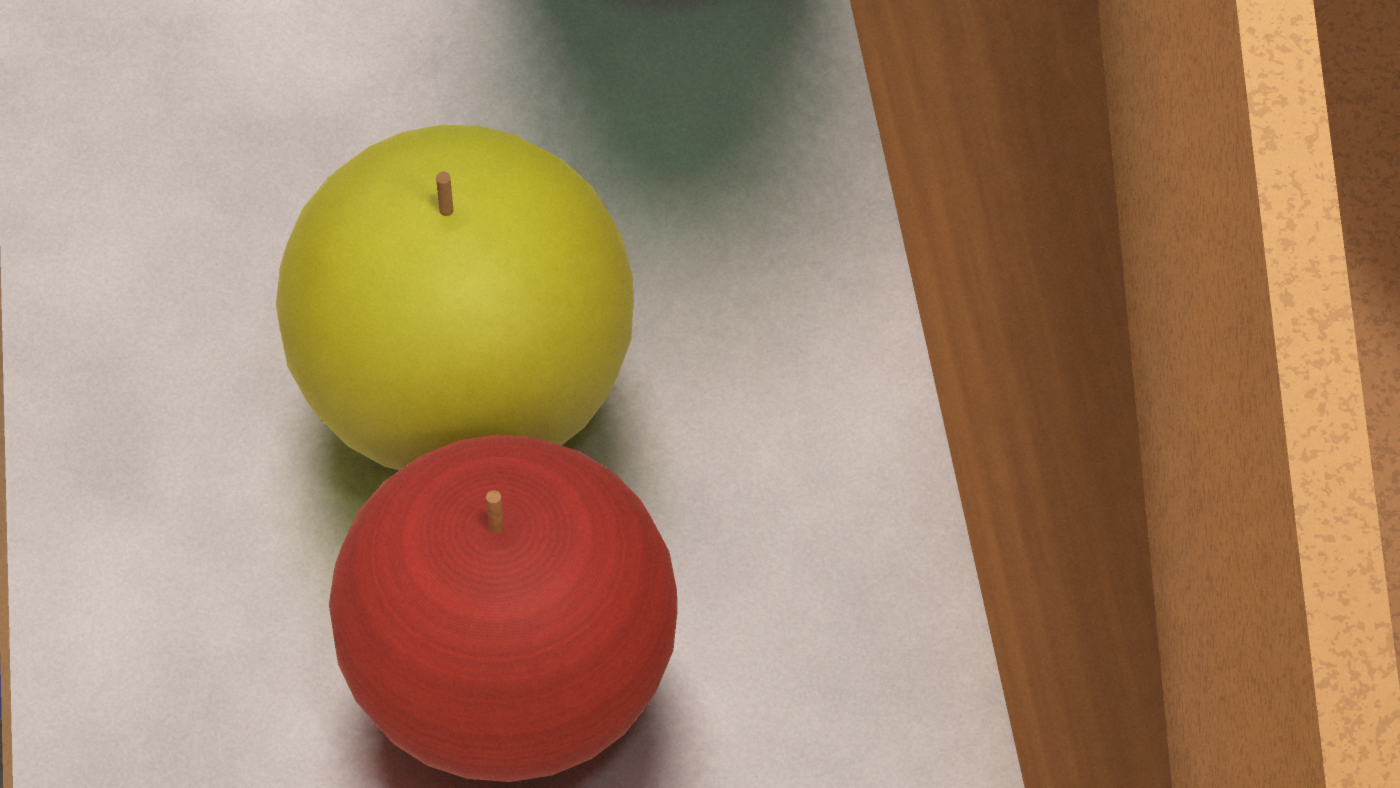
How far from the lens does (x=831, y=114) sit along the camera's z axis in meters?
0.88

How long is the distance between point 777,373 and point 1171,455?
0.09m

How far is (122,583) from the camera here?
0.82 metres

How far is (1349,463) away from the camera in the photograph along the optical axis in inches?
25.12

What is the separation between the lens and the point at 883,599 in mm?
822

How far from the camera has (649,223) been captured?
0.87 m

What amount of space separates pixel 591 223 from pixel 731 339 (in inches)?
2.19

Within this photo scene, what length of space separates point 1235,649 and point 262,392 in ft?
0.72

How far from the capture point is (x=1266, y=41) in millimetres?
677

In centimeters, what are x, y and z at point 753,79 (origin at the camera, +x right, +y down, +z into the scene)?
(1.0, -6.1, 88.4)

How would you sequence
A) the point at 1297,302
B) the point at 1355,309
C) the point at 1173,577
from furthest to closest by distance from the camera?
the point at 1355,309, the point at 1173,577, the point at 1297,302

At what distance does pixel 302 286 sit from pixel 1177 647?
0.546ft

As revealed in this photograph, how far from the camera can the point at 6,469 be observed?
838mm

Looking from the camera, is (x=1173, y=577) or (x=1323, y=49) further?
(x=1323, y=49)

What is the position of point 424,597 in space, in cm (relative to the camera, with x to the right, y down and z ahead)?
(-4.6, 3.4, 76.4)

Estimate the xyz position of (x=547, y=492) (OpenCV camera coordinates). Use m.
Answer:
(-0.026, 0.017, 0.772)

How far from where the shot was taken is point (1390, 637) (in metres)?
0.62

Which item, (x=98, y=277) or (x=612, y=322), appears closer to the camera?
(x=612, y=322)

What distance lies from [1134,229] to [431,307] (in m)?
0.14

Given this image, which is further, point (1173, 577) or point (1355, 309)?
point (1355, 309)

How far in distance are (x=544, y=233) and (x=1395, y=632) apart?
16.9 cm

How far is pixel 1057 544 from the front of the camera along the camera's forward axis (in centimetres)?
82.8

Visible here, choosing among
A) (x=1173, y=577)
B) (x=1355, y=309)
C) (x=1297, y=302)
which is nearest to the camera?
(x=1297, y=302)
